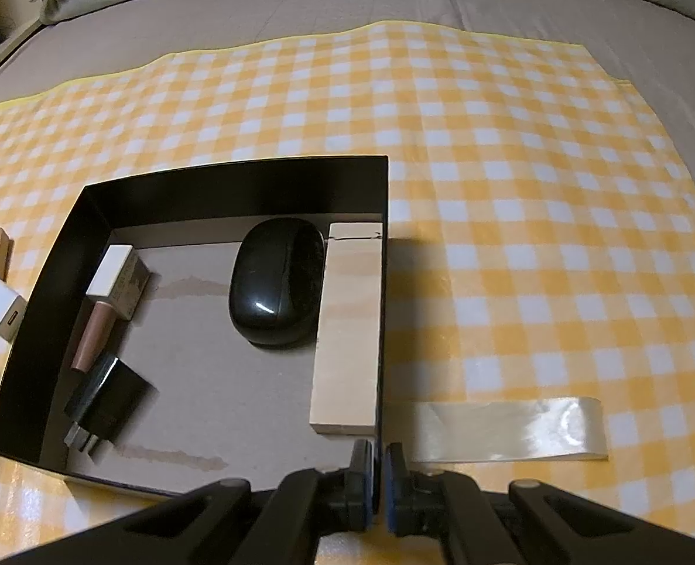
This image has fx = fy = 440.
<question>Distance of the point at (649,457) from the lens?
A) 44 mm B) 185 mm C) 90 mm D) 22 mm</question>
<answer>B)</answer>
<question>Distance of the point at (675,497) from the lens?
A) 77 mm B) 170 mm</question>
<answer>B)</answer>
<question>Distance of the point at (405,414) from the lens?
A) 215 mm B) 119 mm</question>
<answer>A)</answer>
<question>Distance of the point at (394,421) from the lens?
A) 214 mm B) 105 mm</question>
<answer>A)</answer>
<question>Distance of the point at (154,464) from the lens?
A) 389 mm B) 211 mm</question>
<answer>B)</answer>
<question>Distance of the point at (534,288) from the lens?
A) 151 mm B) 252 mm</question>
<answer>B)</answer>
